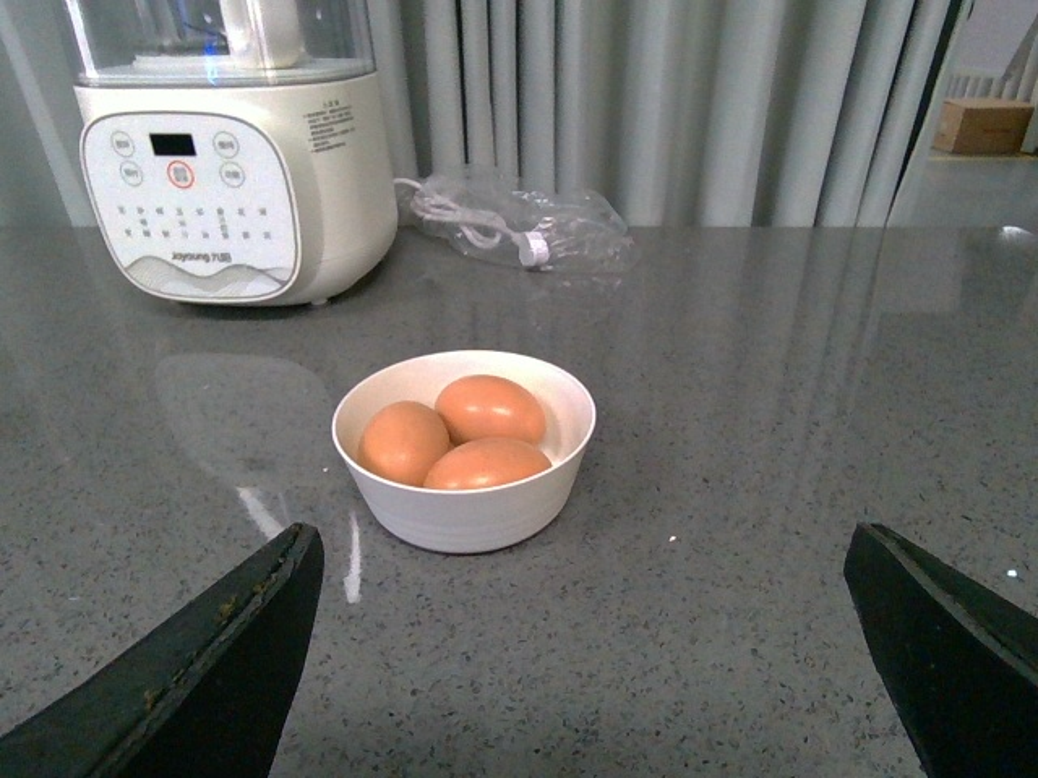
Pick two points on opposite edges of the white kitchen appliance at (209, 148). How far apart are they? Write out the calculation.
True size ≈ 21.4 cm
Edges: (81, 162), (383, 131)
Size in pixels = sqrt((383 - 81)^2 + (162 - 131)^2) = 304 px
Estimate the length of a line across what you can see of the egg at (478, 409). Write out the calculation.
True size ≈ 5.1 cm
Edges: (437, 409), (542, 409)
Size in pixels = 542 - 437 = 105 px
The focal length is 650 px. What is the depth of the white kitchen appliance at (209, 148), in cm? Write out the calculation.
Depth = focal length * true size / size in pixels = 650 * 21.4 / 304 = 45.8 cm
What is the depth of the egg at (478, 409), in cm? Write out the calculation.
Depth = focal length * true size / size in pixels = 650 * 5.1 / 105 = 31.6 cm
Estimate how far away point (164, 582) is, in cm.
26.6
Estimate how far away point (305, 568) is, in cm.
9.4
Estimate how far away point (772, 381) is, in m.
0.41
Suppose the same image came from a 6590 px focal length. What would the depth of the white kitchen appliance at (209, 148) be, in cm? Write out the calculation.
Depth = focal length * true size / size in pixels = 6590 * 21.4 / 304 = 463.9 cm
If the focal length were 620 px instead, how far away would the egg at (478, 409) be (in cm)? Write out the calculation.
Depth = focal length * true size / size in pixels = 620 * 5.1 / 105 = 30.1 cm
